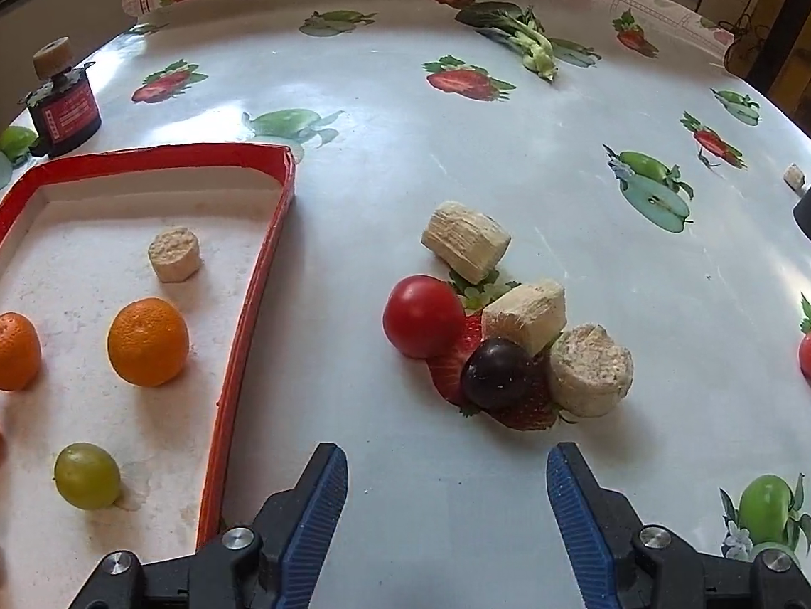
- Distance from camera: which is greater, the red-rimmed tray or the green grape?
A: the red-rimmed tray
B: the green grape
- A: the red-rimmed tray
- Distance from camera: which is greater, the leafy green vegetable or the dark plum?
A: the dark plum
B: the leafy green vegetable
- B: the leafy green vegetable
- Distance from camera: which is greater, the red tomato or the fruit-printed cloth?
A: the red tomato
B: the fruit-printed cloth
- B: the fruit-printed cloth
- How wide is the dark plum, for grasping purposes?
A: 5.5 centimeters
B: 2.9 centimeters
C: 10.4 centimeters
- B: 2.9 centimeters
